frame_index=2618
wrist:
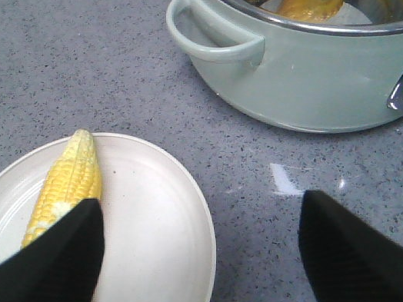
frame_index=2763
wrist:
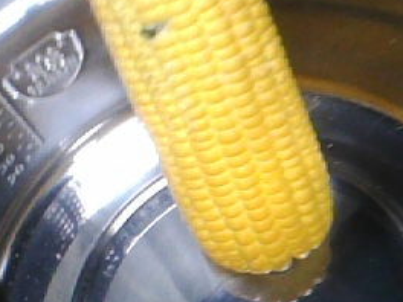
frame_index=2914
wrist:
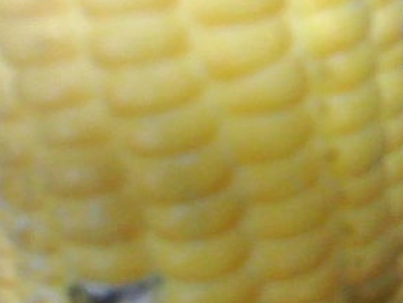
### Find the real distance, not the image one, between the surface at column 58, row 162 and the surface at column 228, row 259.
approximately 2 centimetres

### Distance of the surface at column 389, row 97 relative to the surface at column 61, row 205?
approximately 4 centimetres

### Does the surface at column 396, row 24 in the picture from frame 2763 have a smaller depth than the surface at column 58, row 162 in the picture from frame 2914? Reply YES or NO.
NO

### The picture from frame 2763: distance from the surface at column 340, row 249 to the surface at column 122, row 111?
approximately 9 centimetres

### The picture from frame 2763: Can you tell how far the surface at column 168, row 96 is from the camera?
approximately 21 centimetres

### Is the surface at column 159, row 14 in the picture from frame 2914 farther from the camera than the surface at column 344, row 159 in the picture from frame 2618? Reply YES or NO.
NO

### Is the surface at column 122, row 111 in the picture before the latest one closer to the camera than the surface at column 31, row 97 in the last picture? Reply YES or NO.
NO

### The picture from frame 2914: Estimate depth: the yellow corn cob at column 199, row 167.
approximately 7 centimetres

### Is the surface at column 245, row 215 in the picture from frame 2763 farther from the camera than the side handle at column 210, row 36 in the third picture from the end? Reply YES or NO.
NO

